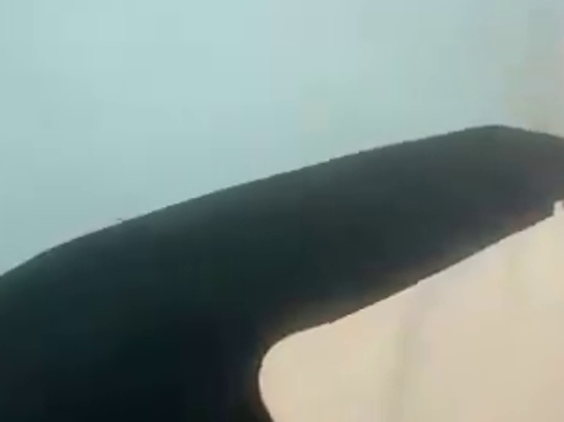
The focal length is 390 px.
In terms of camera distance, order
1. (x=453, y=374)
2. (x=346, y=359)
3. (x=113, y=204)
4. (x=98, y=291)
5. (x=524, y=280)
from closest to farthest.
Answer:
1. (x=453, y=374)
2. (x=346, y=359)
3. (x=524, y=280)
4. (x=98, y=291)
5. (x=113, y=204)

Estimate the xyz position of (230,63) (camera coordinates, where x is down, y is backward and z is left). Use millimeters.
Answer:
(-252, -635, 93)

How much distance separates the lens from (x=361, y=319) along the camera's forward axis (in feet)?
0.852

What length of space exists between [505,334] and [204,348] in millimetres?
209

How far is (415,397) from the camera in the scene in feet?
0.600

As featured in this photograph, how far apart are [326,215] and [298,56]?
14.05 inches

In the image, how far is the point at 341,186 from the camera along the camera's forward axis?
56.3 centimetres

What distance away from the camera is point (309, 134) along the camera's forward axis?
2.391 ft

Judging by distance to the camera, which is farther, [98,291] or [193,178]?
[193,178]

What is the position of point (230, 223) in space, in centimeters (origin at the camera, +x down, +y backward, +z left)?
(1.4, -50.3, 6.7)

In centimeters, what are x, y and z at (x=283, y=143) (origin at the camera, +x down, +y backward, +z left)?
(-12.4, -71.4, -0.2)

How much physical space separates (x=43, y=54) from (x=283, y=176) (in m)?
0.466

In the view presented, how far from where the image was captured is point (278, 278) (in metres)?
0.344

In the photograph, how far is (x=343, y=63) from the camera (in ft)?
2.328

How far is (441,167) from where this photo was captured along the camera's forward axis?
58.2 cm

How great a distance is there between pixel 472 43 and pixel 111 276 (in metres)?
0.883

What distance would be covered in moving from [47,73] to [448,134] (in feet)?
2.632

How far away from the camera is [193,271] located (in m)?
0.391

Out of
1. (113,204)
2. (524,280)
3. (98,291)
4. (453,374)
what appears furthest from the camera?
(113,204)

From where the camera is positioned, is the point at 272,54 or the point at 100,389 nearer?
the point at 100,389

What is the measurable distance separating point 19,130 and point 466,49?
3.020ft

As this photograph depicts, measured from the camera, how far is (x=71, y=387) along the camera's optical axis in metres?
0.249

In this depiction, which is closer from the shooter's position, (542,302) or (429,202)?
(542,302)
